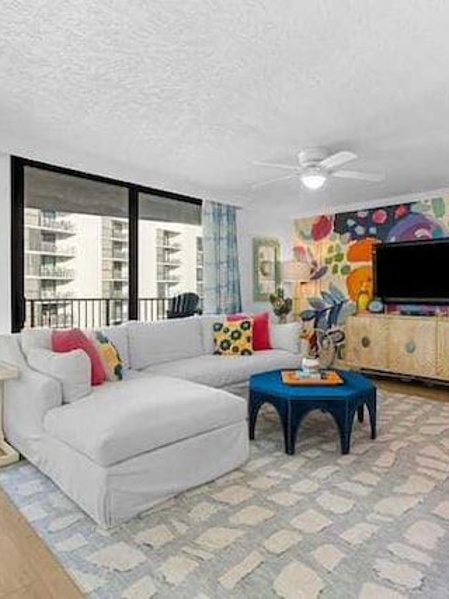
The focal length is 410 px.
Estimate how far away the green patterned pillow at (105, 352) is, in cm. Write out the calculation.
Edges: (98, 331), (116, 380)
Real span ~ 38.3 cm
Apparent span = sqrt((116 - 98)**2 + (380 - 331)**2) = 52 px
Depth = focal length * real span / apparent span = 410 * 38.3 / 52 = 302.0 cm
